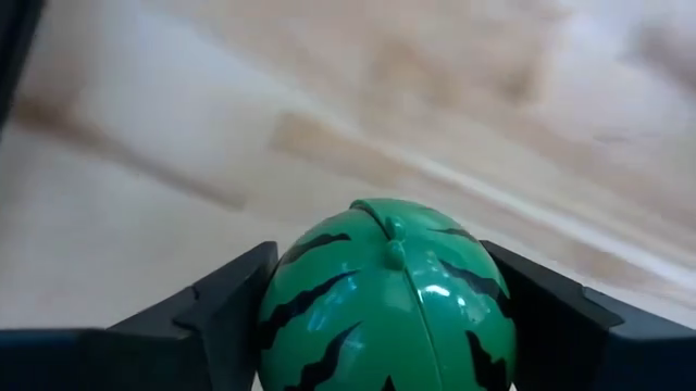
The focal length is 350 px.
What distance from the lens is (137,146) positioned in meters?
0.124

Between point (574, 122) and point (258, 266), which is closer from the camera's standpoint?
point (258, 266)

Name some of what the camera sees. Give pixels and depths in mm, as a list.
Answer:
- green striped melon ball (386,299): 63 mm

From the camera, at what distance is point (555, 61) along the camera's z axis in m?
0.157

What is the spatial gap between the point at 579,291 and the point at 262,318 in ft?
0.220

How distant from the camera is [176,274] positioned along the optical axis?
0.135 meters

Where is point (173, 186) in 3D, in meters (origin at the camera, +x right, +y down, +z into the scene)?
(-0.065, -0.005, 0.129)

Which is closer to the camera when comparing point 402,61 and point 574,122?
point 402,61

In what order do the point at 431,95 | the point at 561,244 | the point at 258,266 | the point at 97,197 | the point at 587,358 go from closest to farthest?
1. the point at 587,358
2. the point at 258,266
3. the point at 97,197
4. the point at 431,95
5. the point at 561,244

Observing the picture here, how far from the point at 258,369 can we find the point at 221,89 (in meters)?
0.096

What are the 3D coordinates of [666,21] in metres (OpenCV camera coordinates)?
(0.150, -0.085, 0.166)

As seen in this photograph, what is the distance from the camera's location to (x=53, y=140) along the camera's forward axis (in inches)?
4.66

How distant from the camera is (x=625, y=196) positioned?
7.00 inches

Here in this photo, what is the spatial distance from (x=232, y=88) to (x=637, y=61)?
0.186 meters

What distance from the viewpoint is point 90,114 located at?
119mm

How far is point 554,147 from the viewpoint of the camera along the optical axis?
163 mm

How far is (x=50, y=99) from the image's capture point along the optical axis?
11.6 centimetres

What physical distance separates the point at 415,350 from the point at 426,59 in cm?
11.9
